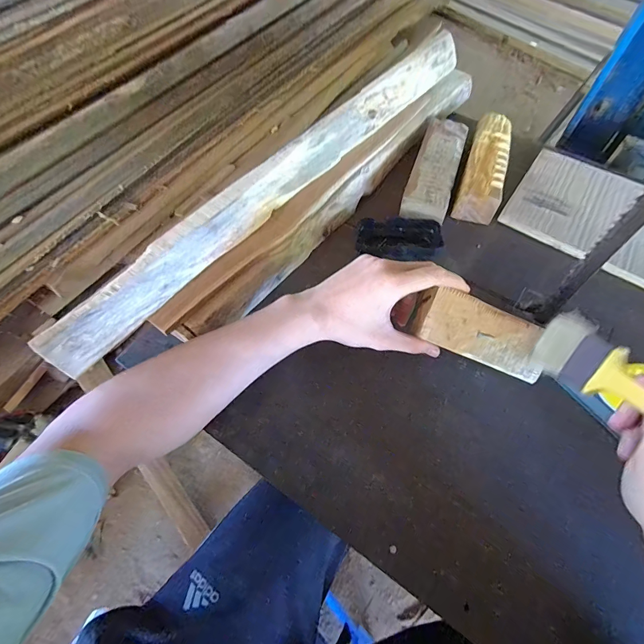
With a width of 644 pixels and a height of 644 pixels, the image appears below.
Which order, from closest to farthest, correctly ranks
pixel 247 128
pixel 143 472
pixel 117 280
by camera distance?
1. pixel 117 280
2. pixel 143 472
3. pixel 247 128

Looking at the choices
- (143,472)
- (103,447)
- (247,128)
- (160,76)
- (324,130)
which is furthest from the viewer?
(247,128)

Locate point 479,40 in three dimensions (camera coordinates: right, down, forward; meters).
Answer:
(0.899, -1.607, 2.043)

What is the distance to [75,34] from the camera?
963 millimetres

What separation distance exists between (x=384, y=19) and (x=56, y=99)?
1.42m

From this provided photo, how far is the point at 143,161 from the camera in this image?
1132 millimetres

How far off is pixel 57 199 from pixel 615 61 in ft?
4.32

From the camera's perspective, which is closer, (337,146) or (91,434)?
(91,434)

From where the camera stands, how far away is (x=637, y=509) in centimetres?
24.8

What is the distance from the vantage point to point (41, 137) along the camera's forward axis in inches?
39.91

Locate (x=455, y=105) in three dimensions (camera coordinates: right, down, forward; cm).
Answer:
(22.7, -36.7, 60.5)

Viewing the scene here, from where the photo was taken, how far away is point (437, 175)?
48.1 centimetres

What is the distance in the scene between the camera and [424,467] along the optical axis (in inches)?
13.75

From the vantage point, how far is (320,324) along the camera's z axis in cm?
33.8

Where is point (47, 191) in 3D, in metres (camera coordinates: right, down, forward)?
(-0.793, -0.377, 1.033)

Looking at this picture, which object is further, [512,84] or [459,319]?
[512,84]

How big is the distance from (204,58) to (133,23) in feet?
0.75

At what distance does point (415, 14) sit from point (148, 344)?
206.6 centimetres

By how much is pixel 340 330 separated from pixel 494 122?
1.444 feet

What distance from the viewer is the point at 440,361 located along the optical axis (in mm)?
391

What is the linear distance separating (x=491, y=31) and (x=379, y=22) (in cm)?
97.3

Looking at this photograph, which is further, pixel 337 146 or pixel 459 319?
pixel 337 146

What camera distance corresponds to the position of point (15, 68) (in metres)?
0.93
